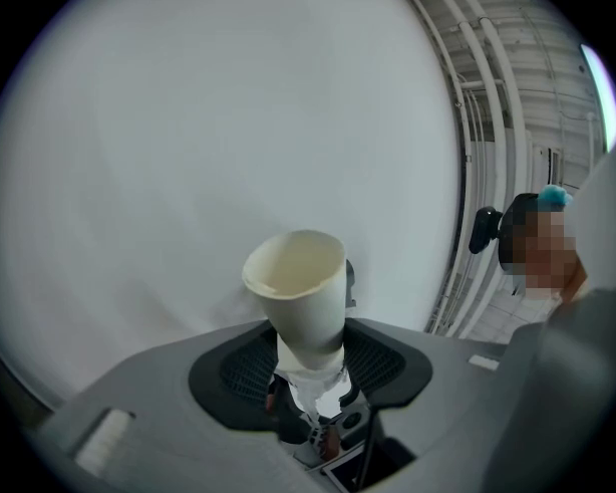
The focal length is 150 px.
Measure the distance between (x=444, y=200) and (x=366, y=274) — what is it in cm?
78.7

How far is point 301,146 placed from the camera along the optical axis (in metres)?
0.207

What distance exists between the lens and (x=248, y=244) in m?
0.200

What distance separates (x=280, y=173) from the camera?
0.202 metres

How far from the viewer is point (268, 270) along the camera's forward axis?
7.7 cm

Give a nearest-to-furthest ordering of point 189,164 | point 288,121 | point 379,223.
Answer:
point 189,164
point 288,121
point 379,223

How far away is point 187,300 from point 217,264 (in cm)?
6.9

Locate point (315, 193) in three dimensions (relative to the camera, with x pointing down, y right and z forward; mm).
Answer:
(-87, 12, 238)

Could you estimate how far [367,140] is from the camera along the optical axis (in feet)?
0.889

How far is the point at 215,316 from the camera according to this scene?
0.197m

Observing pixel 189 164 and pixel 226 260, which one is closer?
pixel 189 164

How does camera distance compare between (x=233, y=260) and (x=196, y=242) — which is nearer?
(x=196, y=242)

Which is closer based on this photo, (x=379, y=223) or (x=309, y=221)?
(x=309, y=221)

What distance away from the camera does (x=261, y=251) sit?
0.075 meters

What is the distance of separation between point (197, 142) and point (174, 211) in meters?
0.087

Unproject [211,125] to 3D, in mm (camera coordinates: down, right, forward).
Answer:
(-150, -120, 140)

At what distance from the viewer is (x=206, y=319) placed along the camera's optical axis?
19.0cm

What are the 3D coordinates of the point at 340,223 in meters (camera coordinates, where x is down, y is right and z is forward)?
(-0.044, 0.062, 0.281)

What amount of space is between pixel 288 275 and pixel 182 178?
0.176 metres

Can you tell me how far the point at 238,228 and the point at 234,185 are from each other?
56 millimetres

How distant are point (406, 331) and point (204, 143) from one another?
0.256 metres

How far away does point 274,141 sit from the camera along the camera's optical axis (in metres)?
0.186

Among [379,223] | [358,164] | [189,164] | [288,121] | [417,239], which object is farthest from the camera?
[417,239]
